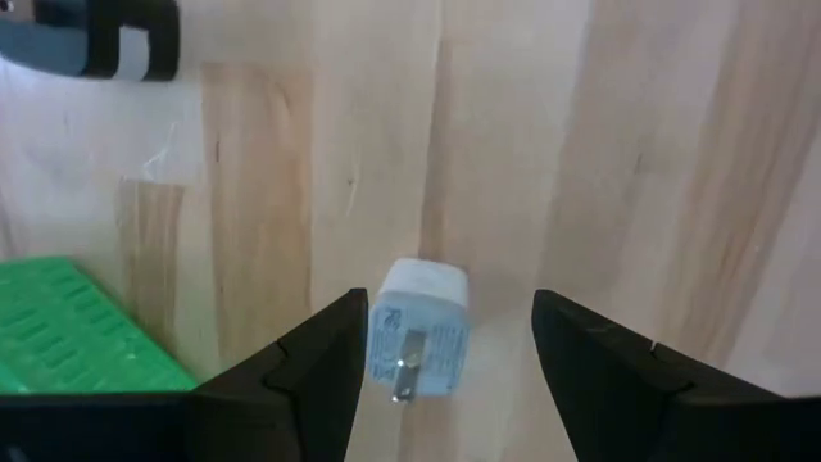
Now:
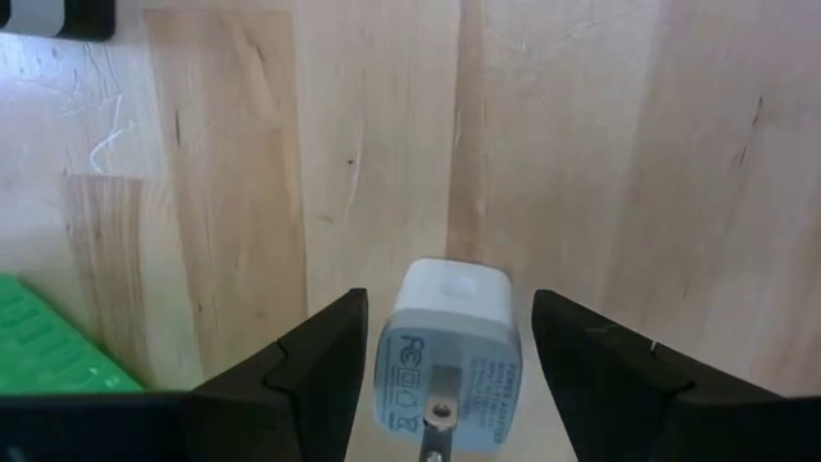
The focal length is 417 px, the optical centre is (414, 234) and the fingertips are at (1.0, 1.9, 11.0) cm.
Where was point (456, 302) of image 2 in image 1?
[425, 288]
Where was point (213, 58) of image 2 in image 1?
[251, 100]
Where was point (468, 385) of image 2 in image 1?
[431, 346]
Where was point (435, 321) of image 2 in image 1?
[411, 302]
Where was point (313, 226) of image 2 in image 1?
[318, 229]
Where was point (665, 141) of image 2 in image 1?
[575, 179]
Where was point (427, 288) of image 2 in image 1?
[405, 278]
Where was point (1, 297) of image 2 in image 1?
[57, 276]
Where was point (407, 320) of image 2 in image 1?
[390, 300]
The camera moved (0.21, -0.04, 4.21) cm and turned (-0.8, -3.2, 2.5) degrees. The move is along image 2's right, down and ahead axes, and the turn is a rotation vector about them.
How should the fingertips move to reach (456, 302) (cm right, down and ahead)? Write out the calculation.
Match in image 1: (425, 288)
Lens distortion: small
With the camera's turn undone = (425, 288) rotated by (0.8, 3.2, -2.5) degrees = (451, 281)
Disparity in y = 281 - 302 = -21 px
Pixels from centre = 281 - 234 = 47 px
Depth = (focal length * move down - pixels from centre * move ahead) / disparity = (417 * (-0.04) - 47 * 4.21) / (-21) = (-16.68 - 197.87) / (-21) = -214.55 / (-21) = 10.2 cm
Right of the camera = (x - centre x) * depth / focal length = (456 - 414) * 10.2 / 417 = 1.0 cm
Down from the camera = (y - centre y) * depth / focal length = (302 - 234) * 10.2 / 417 = 1.7 cm
Offset = (right, down, depth) - fingertips = (1.0, 1.7, 10.2) - (1.0, 1.9, 11.0) = (0.0, -0.2, -0.8) cm
Would closing now pinch that exact spot? yes
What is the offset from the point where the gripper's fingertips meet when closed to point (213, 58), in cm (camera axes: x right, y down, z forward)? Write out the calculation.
Match in image 1: (251, 100)
Lens distortion: small
With the camera's turn undone = (251, 100) rotated by (0.8, 3.2, -2.5) degrees = (271, 103)
Disparity in x = 271 - 213 = 58 px
Pixels from centre = 271 - 414 = -143 px
Depth = (focal length * move right - pixels from centre * move ahead) / disparity = (417 * 0.21 - (-143) * 4.21) / 58 = (87.57 - (-602.03)) / 58 = 689.6 / 58 = 11.9 cm
Right of the camera = (x - centre x) * depth / focal length = (213 - 414) * 11.9 / 417 = -5.7 cm
Down from the camera = (y - centre y) * depth / focal length = (58 - 234) * 11.9 / 417 = -5.0 cm
Offset = (right, down, depth) - fingertips = (-5.7, -5.0, 11.9) - (1.0, 1.9, 11.0) = (-6.7, -6.9, 0.9) cm
Would closing now pinch that exact spot? no
